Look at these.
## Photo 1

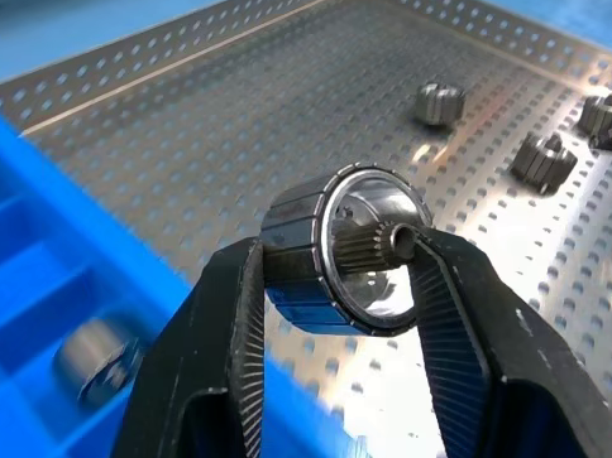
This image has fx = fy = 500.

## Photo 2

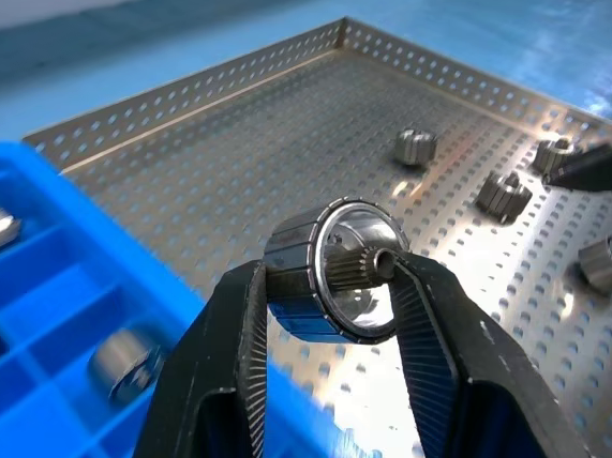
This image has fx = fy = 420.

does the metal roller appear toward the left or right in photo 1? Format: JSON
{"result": "right"}

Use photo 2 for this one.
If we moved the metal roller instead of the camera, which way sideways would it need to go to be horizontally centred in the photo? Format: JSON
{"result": "left"}

